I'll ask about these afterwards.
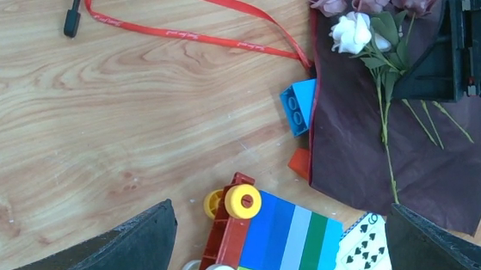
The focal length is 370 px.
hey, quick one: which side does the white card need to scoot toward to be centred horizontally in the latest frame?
left
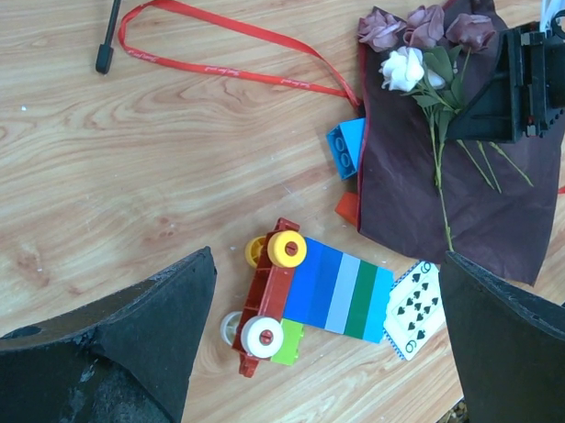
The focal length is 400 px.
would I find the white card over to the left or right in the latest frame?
right
